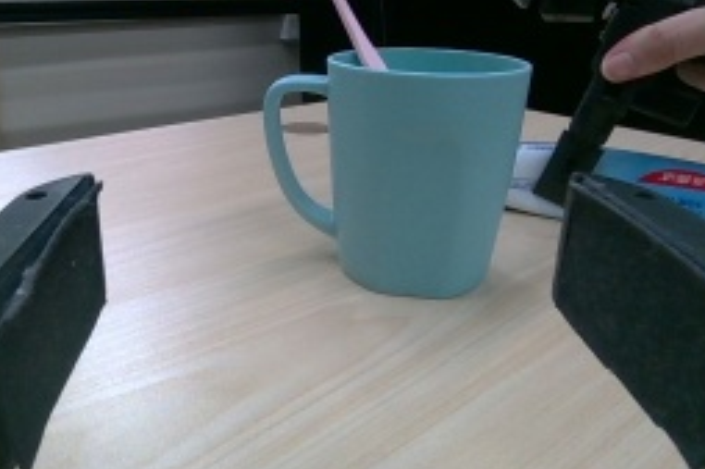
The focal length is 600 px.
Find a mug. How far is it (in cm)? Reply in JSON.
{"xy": [431, 170], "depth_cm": 24.2}
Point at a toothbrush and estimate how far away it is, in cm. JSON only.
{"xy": [353, 23], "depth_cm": 29.4}
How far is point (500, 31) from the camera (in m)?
1.13
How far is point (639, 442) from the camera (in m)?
0.18
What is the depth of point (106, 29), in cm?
153.0
